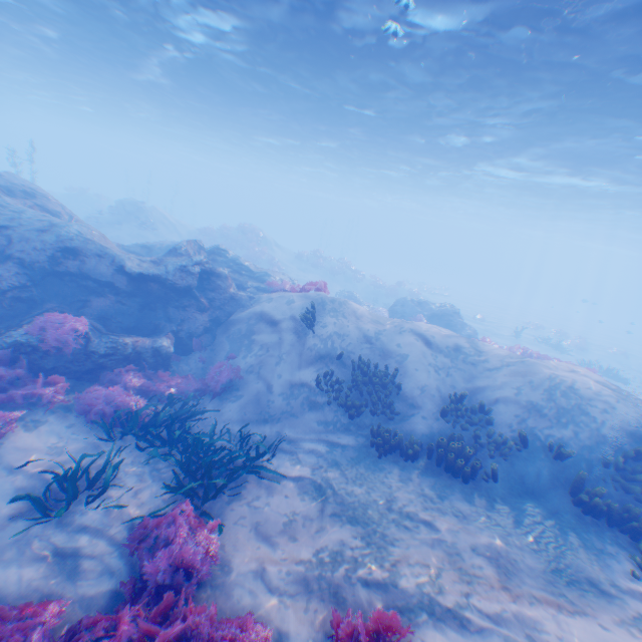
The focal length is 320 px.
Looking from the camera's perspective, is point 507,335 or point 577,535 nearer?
point 577,535

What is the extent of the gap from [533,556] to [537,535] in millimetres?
676

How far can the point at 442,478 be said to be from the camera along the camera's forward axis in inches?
311

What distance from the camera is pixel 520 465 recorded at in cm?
807

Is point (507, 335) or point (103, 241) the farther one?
point (507, 335)

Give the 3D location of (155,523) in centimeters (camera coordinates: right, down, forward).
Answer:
(-298, 365, 579)

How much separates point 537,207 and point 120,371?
43.7 m

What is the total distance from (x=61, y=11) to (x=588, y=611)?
2645cm

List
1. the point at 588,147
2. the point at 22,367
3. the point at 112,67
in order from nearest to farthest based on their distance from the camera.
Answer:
the point at 22,367 < the point at 588,147 < the point at 112,67

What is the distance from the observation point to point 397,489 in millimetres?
7488

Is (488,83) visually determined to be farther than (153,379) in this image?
Yes

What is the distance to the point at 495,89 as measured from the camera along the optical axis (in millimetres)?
13516

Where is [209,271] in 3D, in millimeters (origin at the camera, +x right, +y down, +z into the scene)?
(-4287, -1903, 12305)

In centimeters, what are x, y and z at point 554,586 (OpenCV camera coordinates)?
(387, 440, 532)

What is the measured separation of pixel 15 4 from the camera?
590 inches

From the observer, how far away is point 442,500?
7.19 metres

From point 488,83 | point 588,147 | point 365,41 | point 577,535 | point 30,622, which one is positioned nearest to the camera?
point 30,622

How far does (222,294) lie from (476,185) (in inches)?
1189

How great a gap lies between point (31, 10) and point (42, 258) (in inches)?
581

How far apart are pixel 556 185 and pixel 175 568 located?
110 feet

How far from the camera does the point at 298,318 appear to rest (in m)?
12.0

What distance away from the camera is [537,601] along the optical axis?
5000mm

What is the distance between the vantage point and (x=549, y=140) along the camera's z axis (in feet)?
57.7
